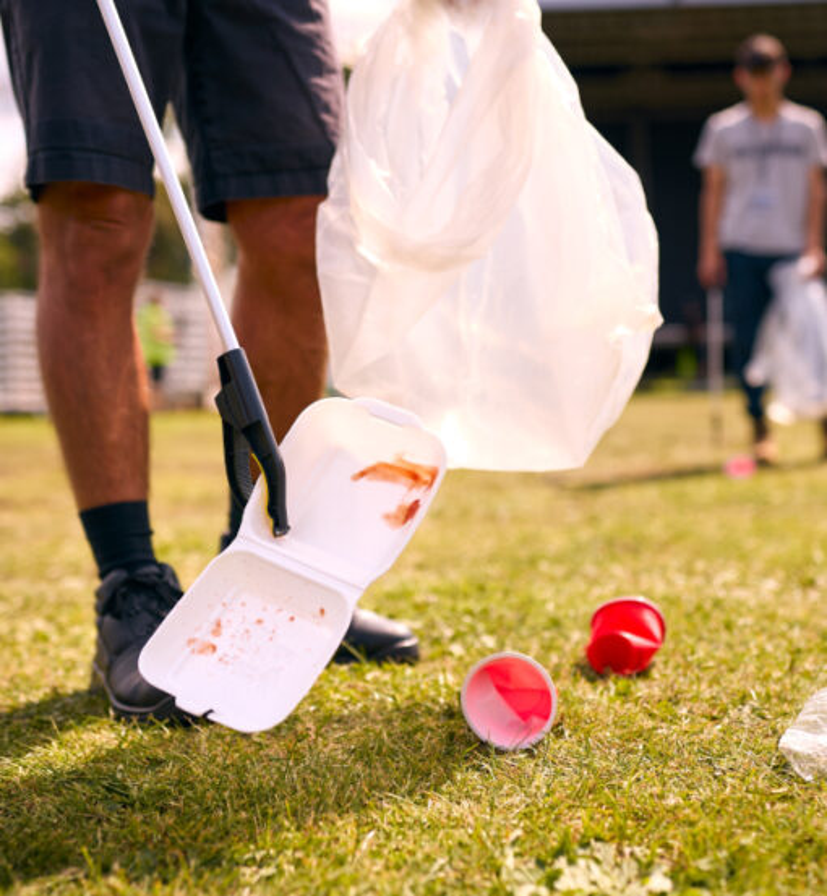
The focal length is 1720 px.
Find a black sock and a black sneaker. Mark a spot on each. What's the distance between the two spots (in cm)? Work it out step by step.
Black sock: at (119, 535), depth ≈ 189.8 cm
Black sneaker: at (130, 635), depth ≈ 185.4 cm
Difference in the image plane ≈ 10.8 cm
Depth difference = 189.8 - 185.4 = 4.4 cm
Distance = √(difference in the image plane² + depth difference²) = √(10.8² + 4.4²) = 11.7 cm
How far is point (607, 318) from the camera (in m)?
1.811
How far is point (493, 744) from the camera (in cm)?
168.2
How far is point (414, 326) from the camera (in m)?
1.863
